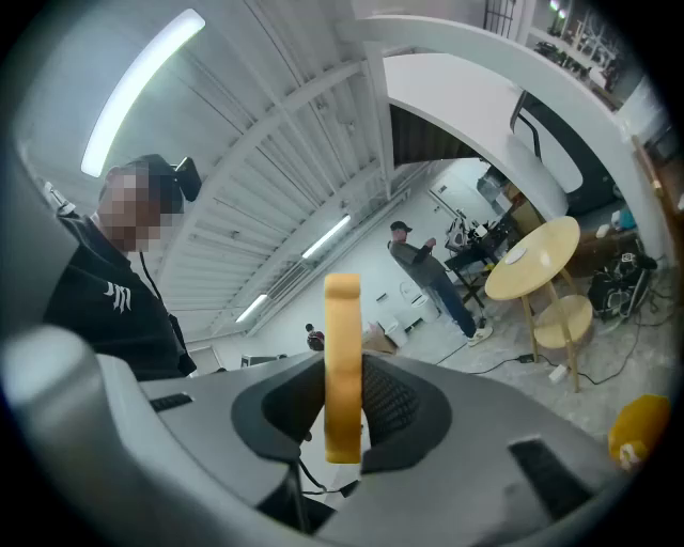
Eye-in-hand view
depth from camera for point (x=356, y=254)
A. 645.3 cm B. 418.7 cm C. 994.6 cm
B
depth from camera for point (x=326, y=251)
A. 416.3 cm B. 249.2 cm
A
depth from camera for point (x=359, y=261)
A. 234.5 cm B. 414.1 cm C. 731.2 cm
B
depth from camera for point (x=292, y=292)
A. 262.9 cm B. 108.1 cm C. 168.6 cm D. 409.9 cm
D
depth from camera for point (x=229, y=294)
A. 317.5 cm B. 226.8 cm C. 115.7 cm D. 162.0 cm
A
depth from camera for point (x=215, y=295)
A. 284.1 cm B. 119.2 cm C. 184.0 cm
A
